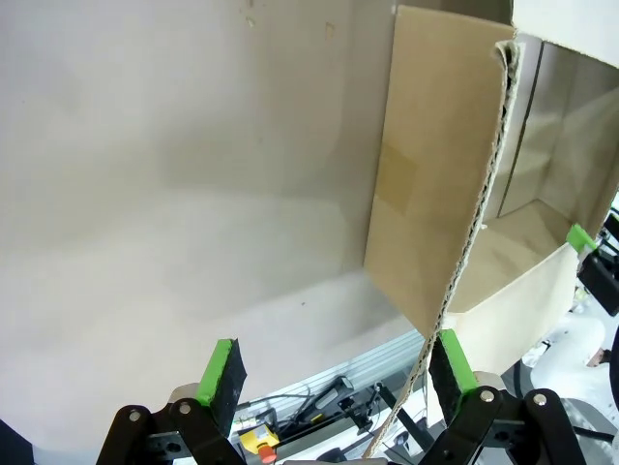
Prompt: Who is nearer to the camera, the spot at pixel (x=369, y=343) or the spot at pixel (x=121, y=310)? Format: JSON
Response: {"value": "spot at pixel (x=121, y=310)"}

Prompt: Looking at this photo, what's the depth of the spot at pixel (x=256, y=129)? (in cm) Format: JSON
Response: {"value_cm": 22.0}

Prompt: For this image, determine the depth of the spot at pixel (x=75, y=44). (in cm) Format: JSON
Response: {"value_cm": 13.5}

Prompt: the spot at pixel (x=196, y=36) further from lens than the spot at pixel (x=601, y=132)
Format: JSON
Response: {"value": false}

